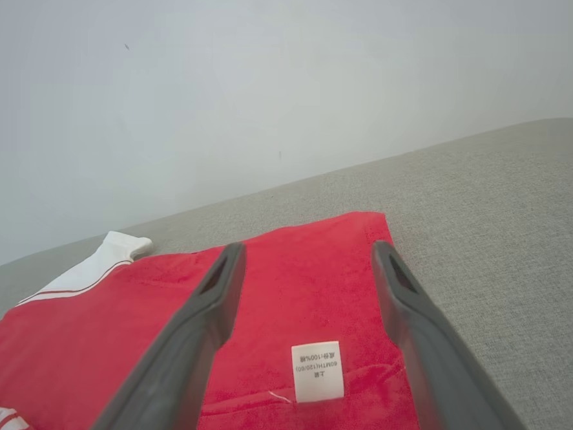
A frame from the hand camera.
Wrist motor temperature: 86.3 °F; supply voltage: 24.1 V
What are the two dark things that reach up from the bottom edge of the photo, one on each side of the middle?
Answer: They are the two fingers of the gripper.
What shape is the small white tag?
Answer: The tag is roughly rectangular.
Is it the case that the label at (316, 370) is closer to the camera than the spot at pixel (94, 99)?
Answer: Yes.
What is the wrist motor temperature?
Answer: The wrist motor temperature is 86.3 °F.
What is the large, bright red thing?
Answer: A piece of red fabric, likely a garment
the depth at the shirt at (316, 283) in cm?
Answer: 22.6
